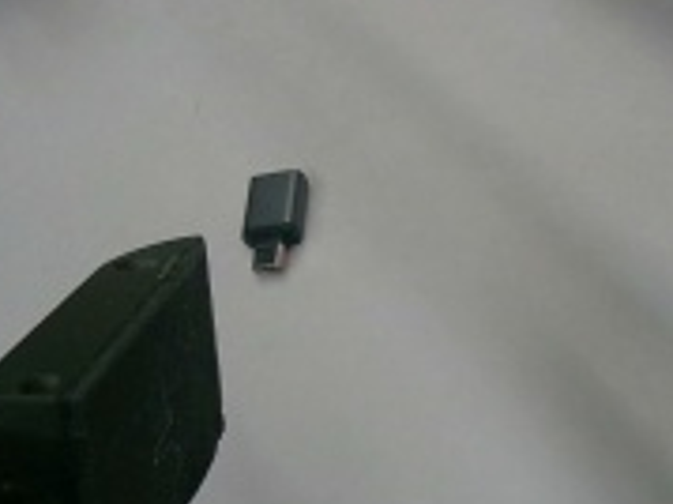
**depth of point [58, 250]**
24.0 centimetres

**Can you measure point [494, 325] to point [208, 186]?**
9.5 centimetres

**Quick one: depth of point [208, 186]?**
23.0 centimetres

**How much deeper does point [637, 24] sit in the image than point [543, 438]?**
4.3 centimetres

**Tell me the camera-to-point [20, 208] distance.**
25.6 centimetres

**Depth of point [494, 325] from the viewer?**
17.3 centimetres

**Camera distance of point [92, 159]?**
25.5 centimetres

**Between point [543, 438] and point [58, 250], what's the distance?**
14.9 centimetres

